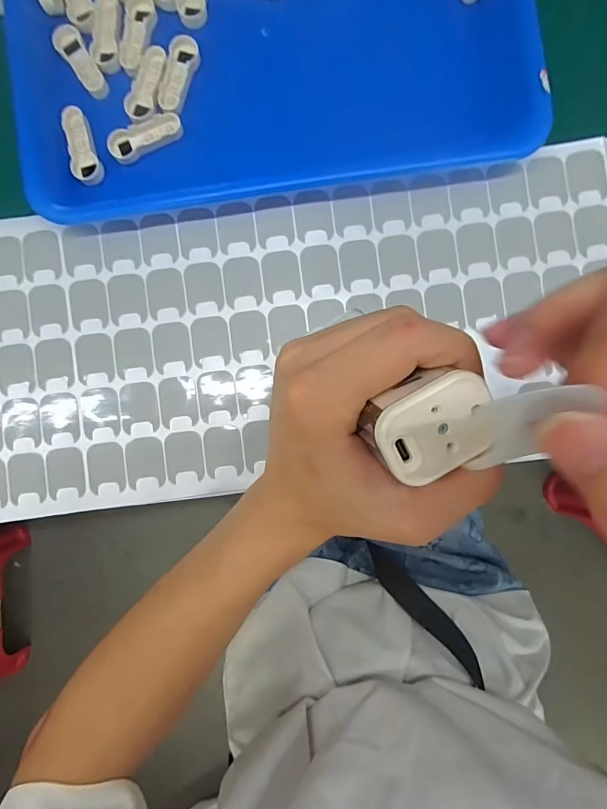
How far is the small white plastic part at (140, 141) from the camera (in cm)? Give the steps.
Endpoints: (108, 151), (181, 123)
Physical size ≈ 5.3 cm
Apparent size = √((181 − 108)² + (151 − 123)²) = 78 px
Focal length ≈ 430 px
Depth = focal length × physical size ÷ apparent size = 430 × 5.3 ÷ 78 = 29.2 cm
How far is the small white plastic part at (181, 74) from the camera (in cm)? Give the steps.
Endpoints: (189, 36), (169, 112)
Physical size ≈ 5.3 cm
Apparent size = √((189 − 169)² + (112 − 36)²) = 79 px
Depth = focal length × physical size ÷ apparent size = 430 × 5.3 ÷ 79 = 28.8 cm
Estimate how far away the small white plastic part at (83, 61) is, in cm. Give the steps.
Endpoints: (59, 26), (100, 99)
Physical size ≈ 5.7 cm
Apparent size = √((100 − 59)² + (99 − 26)²) = 84 px
Depth = focal length × physical size ÷ apparent size = 430 × 5.7 ÷ 84 = 29.2 cm
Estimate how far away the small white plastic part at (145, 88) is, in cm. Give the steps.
Endpoints: (153, 45), (136, 121)
Physical size ≈ 5.2 cm
Apparent size = √((153 − 136)² + (121 − 45)²) = 78 px
Depth = focal length × physical size ÷ apparent size = 430 × 5.2 ÷ 78 = 28.7 cm
